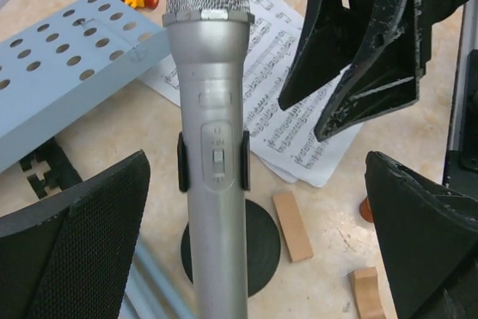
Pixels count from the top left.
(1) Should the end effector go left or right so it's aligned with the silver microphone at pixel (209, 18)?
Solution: left
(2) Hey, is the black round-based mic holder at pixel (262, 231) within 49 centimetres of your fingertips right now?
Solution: yes
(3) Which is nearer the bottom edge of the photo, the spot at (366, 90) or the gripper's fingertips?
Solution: the gripper's fingertips
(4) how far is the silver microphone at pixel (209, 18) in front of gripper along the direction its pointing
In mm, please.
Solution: 69 millimetres
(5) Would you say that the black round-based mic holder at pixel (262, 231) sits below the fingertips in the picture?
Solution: yes
